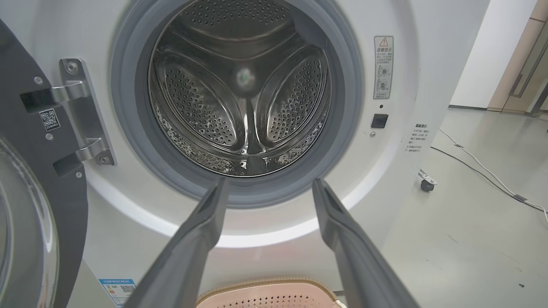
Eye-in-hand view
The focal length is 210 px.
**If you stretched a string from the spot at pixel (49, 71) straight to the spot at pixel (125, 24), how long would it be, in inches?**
About 4.0 inches.

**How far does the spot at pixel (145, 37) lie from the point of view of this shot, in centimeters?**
22.6 centimeters from the camera.

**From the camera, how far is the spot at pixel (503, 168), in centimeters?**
It's roughly 126.9 centimeters from the lens.

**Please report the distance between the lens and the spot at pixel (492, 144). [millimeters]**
The depth is 1622 millimeters.

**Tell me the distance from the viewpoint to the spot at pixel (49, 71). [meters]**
That's 0.220 meters.

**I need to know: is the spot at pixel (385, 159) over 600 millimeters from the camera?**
No

